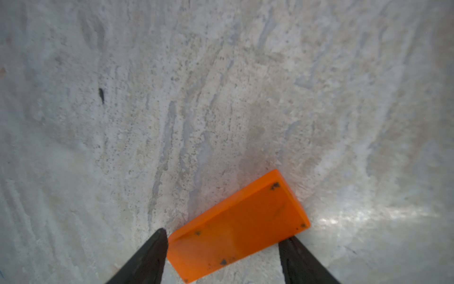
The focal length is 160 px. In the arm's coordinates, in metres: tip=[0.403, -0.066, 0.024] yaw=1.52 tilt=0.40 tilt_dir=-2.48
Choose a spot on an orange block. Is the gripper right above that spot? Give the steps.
Orange block: pixel (236, 228)
Spot straight below the gripper: (223, 234)
Error right in the image ~ 0.009 m
Error up in the image ~ 0.009 m
Image right, in the arm's axes = (cos(yaw), sin(yaw)) = (cos(1.52), sin(1.52)) = (0.051, 0.999)
Image up, in the arm's axes = (-sin(yaw), cos(yaw)) = (-0.999, 0.051)
Move = error right * image right + error up * image up = 0.009 * (0.051, 0.999) + 0.009 * (-0.999, 0.051) = (-0.009, 0.009) m
Target = tip + move = (0.403, -0.066) + (-0.009, 0.009) = (0.394, -0.057) m
Length of the move = sqrt((-0.009)**2 + 0.009**2) = 0.013 m
Lined up (within 0.02 m)? 0.013 < 0.02, so yes
